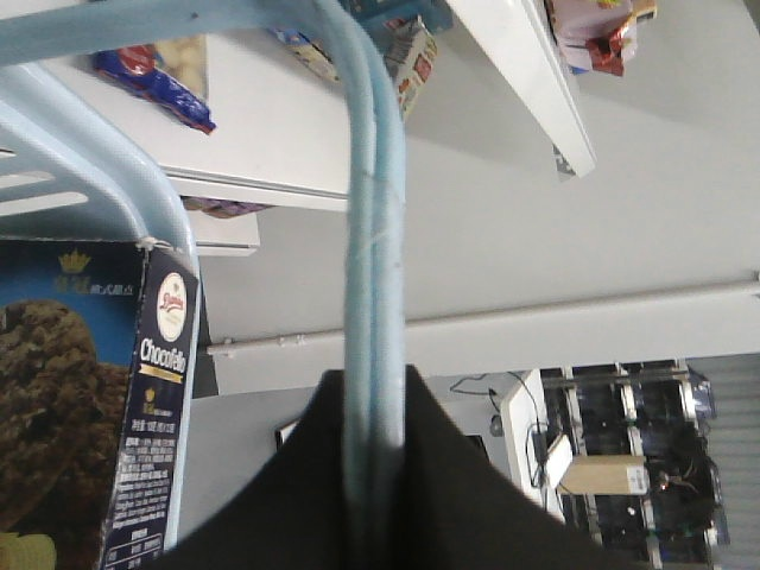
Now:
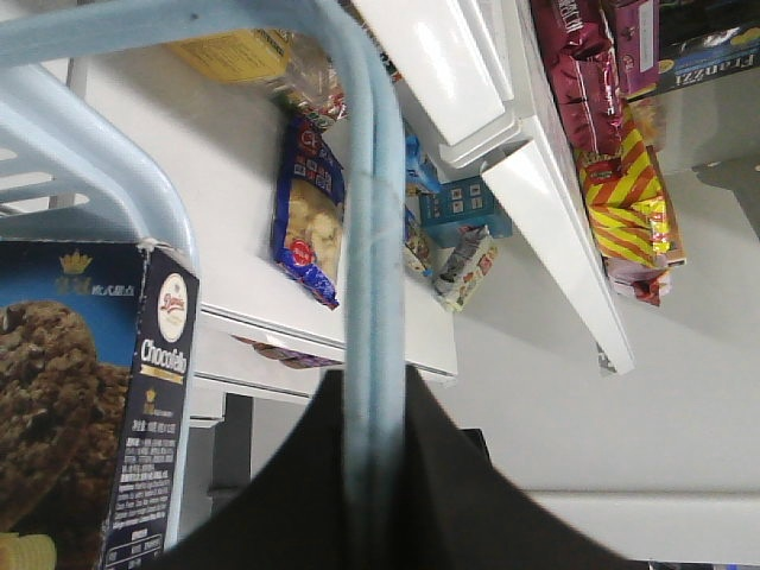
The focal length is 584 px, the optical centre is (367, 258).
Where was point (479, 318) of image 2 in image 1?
[425, 137]
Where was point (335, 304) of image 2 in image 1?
[211, 126]
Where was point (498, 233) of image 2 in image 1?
[435, 26]
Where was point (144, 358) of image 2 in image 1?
moved
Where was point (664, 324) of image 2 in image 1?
[630, 114]
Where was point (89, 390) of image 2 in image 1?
moved
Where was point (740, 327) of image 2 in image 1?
[714, 105]
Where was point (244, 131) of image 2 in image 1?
out of view
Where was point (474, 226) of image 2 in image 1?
[405, 18]
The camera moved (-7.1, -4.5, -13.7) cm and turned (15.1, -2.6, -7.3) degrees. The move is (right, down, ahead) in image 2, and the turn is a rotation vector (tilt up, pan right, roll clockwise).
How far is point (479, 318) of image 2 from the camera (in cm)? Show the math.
Same point in image 1: (425, 137)
Lens distortion: small
With the camera's turn undone = (425, 137) rotated by (-15.1, 2.6, 7.3) degrees = (456, 302)
Disparity in x = 456 - 479 = -23 px
Pixels from centre = 456 - 367 = 89 px
Depth = (focal length * move right - pixels from centre * move ahead) / disparity = (584 * (-7.1) - 89 * (-13.7)) / (-23) = (-4146.4 - (-1219.3)) / (-23) = -2927.1 / (-23) = 127.3 cm
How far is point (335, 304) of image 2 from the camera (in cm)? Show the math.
Same point in image 1: (211, 126)
Lens distortion: small
With the camera's turn undone = (211, 126) rotated by (-15.1, 2.6, 7.3) degrees = (251, 266)
Disparity in x = 251 - 335 = -84 px
Pixels from centre = 251 - 367 = -116 px
Depth = (focal length * move right - pixels from centre * move ahead) / disparity = (584 * (-7.1) - (-116) * (-13.7)) / (-84) = (-4146.4 - 1589.2) / (-84) = -5735.6 / (-84) = 68.3 cm
